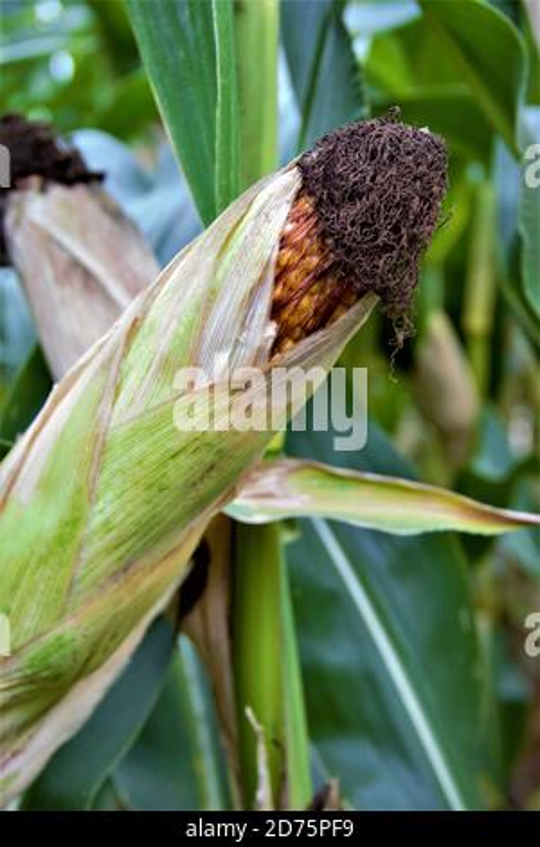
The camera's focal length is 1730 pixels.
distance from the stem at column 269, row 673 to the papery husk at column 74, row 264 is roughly 19.9 cm
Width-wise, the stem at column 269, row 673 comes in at 2.5 cm.
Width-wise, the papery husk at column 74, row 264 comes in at 5.9 cm.
